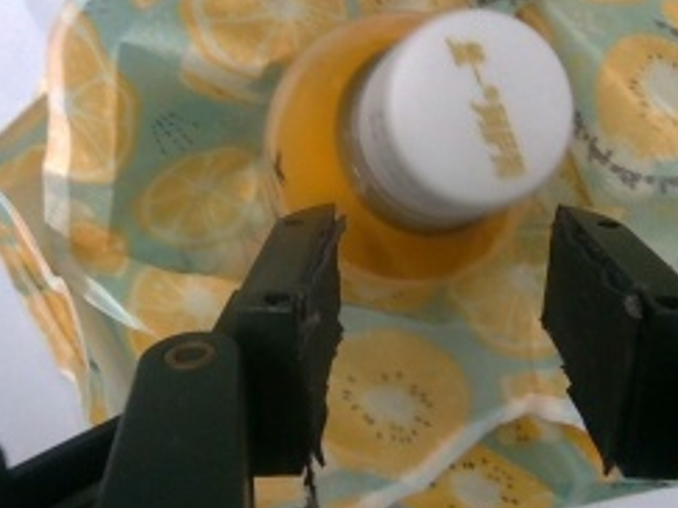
What's the depth of point <152, 166> in this frame? (in cm)
=> Seen from the camera, point <152, 166> lies at a depth of 20.0 centimeters.
Which has the lower depth value, point <620, 272> or point <392, 185>?
=> Looking at point <620, 272> and point <392, 185>, what sits nearer the lens is point <620, 272>.
Depth to point <598, 400>, please. (in cm)
=> Point <598, 400> is at a depth of 8.2 centimeters.
Point <570, 319> is how far from the camera? (in cm)
=> In camera coordinates, point <570, 319> has a depth of 9.2 centimeters.
how much further back is point <673, 224> compared to point <308, 180>
(in cm)
=> The difference in camera distance, point <673, 224> minus point <308, 180>, is 7.9 centimeters.
How far is point <308, 180> to point <570, 319>? (in cm)
=> The estimated distance from point <570, 319> to point <308, 180> is 4.8 centimeters.
Tell me the distance between point <152, 166> and point <673, 224>. (in cm)
=> A straight line from point <152, 166> to point <673, 224> would be 16.6 centimeters long.
What is the true 3D distance from point <598, 400> to point <620, 272>? (in cm)
=> From point <598, 400> to point <620, 272> it is 1.8 centimeters.
